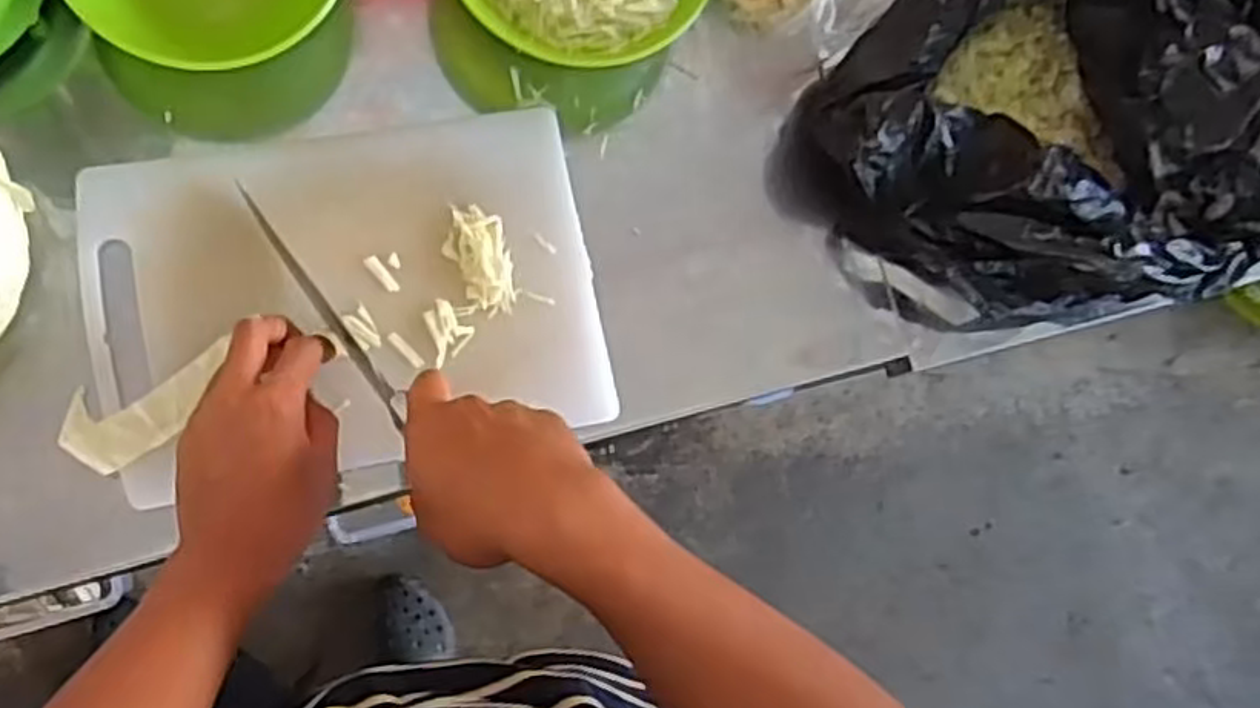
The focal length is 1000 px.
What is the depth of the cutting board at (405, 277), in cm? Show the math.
Opposite edges: (84, 338), (592, 267)
True size ≈ 31.7 cm
Apparent size = √((592 - 84)² + (338 - 267)²) = 513 px
Depth = focal length × true size / apparent size = 1000 × 31.7 / 513 = 61.8 cm
